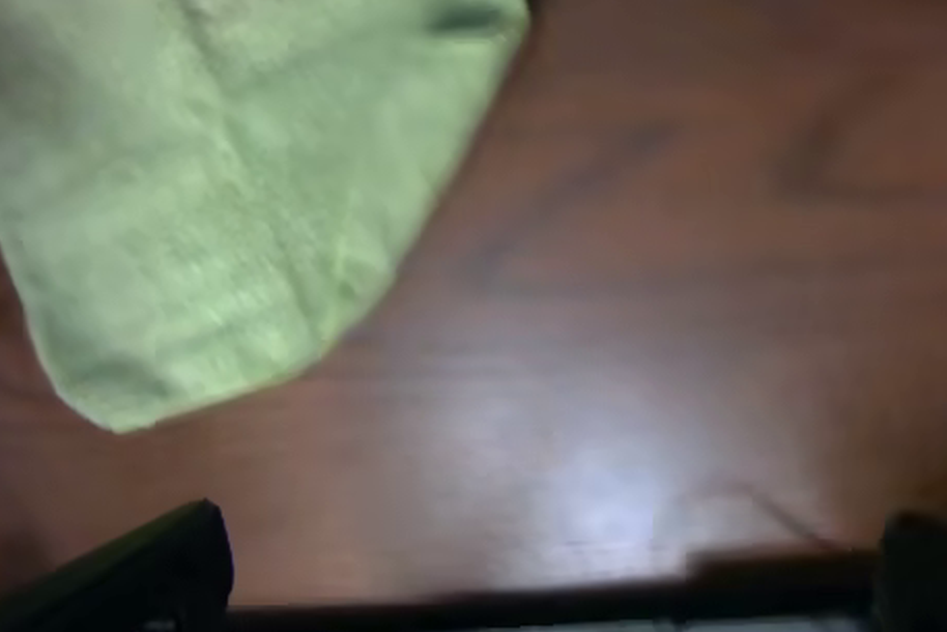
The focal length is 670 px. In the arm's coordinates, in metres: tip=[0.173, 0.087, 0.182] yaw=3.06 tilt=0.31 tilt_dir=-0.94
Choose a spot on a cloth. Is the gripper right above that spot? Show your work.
Cloth: pixel (214, 96)
Spot straight below the gripper: (646, 309)
Error right in the image ~ -0.198 m
Error up in the image ~ 0.089 m
Image right, in the arm's axes = (cos(yaw), sin(yaw)) = (cos(3.06), sin(3.06)) = (-0.997, 0.082)
Image up, in the arm's axes = (-sin(yaw), cos(yaw)) = (-0.082, -0.997)
Move = error right * image right + error up * image up = -0.198 * (-0.997, 0.082) + 0.089 * (-0.082, -0.997) = (0.190, -0.105) m
Goal = tip + move = (0.173, 0.087) + (0.190, -0.105) = (0.363, -0.018) m
Length of the move = sqrt(0.190**2 + (-0.105)**2) = 0.217 m
Lined up (within 0.02 m)? 0.217 >= 0.02, so no
